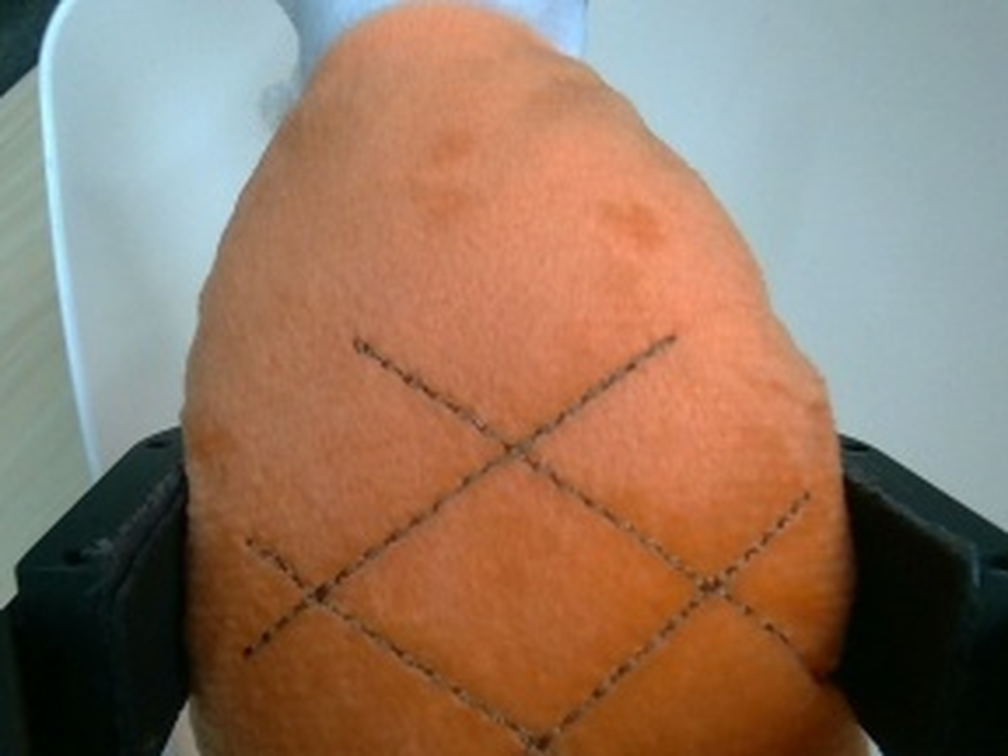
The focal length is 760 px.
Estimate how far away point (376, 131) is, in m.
0.071
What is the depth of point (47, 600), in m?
0.064
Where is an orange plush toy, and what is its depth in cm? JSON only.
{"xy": [523, 533], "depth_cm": 6.4}
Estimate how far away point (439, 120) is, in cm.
6.9
